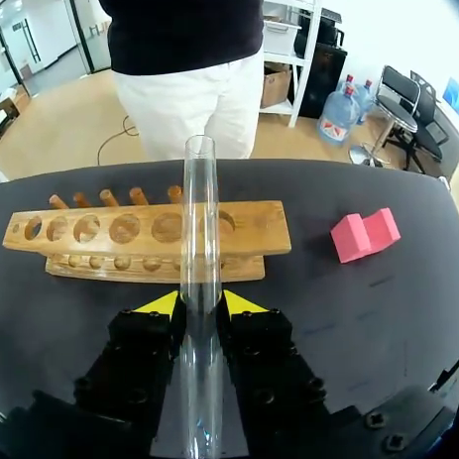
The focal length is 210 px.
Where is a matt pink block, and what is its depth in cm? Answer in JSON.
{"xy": [360, 238], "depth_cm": 16.8}
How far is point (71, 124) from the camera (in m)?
1.642
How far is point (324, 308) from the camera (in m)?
0.174
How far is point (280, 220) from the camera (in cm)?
12.8
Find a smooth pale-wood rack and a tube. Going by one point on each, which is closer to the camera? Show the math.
Smooth pale-wood rack: pixel (115, 243), depth: about 12.2 cm
Tube: pixel (201, 287), depth: about 9.6 cm
Compare the depths: 9.6 < 12.2
Answer: tube
